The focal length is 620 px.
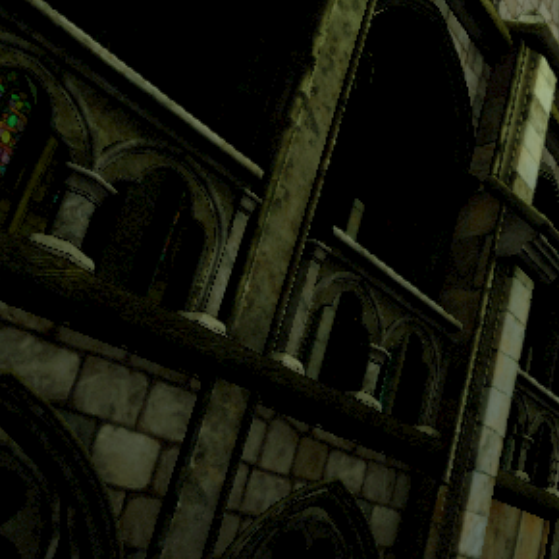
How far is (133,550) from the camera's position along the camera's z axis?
4166 mm

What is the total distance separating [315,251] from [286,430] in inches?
60.2

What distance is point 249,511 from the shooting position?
4.78 meters

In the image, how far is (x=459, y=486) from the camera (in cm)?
591

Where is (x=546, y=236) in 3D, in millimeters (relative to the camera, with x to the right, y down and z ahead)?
(2925, -492, 6549)

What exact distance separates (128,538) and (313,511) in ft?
5.85

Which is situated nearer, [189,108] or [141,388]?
[141,388]

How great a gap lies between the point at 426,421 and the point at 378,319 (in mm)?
1297

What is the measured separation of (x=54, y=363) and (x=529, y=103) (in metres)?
6.41

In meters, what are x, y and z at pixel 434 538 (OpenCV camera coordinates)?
(1.52, 2.58, 5.68)

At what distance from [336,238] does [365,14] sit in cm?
219

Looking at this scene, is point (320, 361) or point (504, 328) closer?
point (504, 328)

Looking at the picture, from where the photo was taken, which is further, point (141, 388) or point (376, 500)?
point (376, 500)

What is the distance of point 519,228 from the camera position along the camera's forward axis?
6710mm

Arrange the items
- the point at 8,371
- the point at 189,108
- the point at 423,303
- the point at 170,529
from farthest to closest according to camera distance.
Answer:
the point at 189,108, the point at 423,303, the point at 170,529, the point at 8,371

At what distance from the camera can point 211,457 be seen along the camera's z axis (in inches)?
181

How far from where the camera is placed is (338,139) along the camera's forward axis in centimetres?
939

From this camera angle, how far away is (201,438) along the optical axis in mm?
4561

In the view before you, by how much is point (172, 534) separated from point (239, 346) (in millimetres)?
1427

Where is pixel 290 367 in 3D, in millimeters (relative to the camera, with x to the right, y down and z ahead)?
(94, 710, 4961)

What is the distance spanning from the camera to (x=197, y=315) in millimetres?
4572

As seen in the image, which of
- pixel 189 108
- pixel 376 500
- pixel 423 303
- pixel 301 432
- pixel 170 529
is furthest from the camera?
pixel 189 108

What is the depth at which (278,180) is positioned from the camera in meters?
5.26
